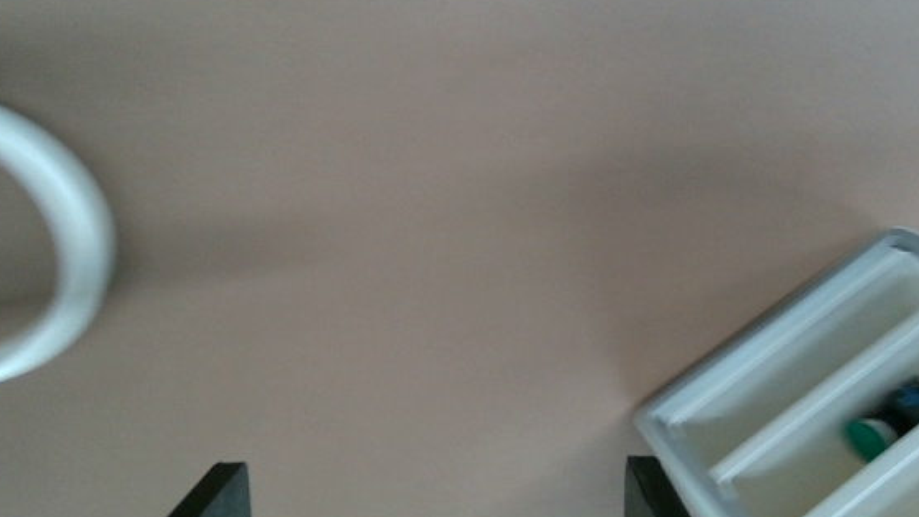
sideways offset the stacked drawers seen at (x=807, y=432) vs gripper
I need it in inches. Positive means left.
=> -10.1
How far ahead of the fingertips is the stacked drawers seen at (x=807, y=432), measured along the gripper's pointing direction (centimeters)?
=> 30.8
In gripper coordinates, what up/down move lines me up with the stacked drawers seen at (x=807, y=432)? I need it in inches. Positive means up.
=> -4.6
